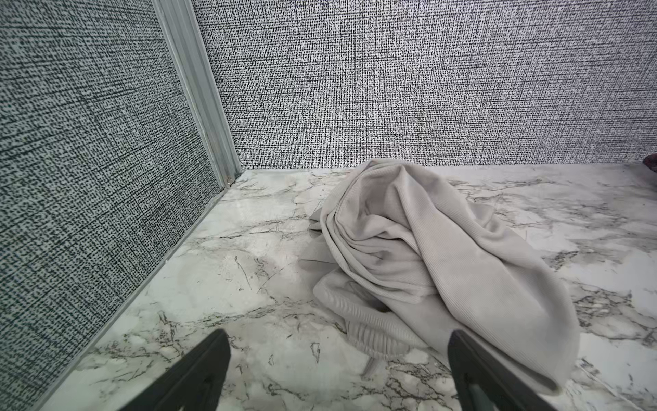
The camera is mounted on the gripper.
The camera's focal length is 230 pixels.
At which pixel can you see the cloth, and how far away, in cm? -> (x=426, y=256), 15.9 cm
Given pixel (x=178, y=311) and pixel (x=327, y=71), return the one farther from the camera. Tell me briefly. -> pixel (x=327, y=71)
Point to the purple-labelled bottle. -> The camera can't see the purple-labelled bottle from here.
